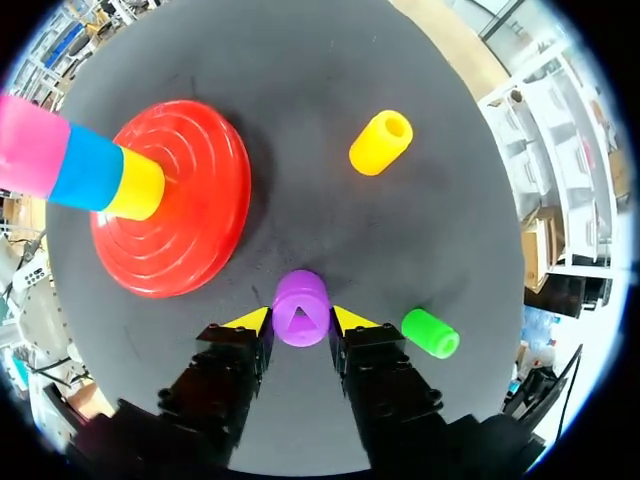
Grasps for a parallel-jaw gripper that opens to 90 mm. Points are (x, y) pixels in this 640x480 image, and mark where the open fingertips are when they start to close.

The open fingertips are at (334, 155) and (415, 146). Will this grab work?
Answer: Yes

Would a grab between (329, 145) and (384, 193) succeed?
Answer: No

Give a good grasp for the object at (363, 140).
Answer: [[349, 125], [401, 171]]

